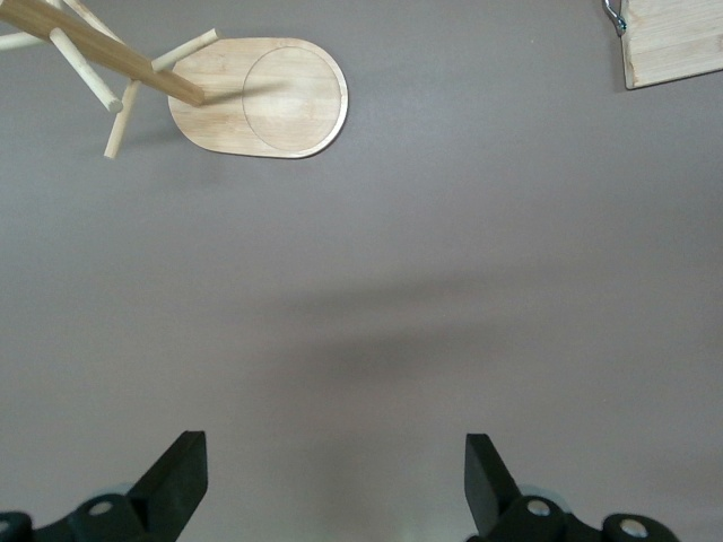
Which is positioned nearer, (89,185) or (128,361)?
(89,185)

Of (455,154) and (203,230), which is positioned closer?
(455,154)

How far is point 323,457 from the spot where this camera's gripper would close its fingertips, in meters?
0.506

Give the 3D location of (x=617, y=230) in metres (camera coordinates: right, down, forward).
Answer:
(0.315, -0.056, 0.542)

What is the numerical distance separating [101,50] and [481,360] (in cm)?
52.4

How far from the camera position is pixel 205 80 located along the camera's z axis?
1.715ft

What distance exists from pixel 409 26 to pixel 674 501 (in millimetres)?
729

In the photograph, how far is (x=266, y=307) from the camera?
23.03 inches

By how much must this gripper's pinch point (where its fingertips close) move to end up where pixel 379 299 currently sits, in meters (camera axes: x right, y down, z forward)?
(0.029, -0.031, 0.411)

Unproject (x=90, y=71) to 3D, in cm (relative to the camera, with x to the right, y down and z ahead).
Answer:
(-18.1, -13.5, 28.6)

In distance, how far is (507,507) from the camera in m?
0.110

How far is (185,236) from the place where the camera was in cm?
57.1

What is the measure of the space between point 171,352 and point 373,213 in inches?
13.34

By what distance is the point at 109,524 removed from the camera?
0.097 metres

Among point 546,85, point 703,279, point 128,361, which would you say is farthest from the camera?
point 128,361

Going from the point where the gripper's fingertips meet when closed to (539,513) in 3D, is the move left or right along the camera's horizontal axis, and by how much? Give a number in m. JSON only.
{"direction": "right", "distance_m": 0.051}

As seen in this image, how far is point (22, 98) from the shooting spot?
1.791 feet

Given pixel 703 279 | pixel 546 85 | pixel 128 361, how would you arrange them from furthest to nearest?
pixel 128 361 → pixel 703 279 → pixel 546 85

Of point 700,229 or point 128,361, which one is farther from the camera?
point 128,361

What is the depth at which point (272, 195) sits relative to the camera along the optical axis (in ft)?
1.820

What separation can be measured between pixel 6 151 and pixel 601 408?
2.804 ft

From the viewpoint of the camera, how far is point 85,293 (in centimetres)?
59.3

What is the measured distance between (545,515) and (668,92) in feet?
1.903

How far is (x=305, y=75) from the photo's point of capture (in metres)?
0.515

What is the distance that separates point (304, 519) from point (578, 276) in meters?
0.523

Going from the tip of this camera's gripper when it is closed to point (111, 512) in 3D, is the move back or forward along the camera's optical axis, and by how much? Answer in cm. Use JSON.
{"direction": "back", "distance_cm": 6.2}

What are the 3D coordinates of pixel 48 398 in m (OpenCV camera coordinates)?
(-0.459, 0.177, 0.628)
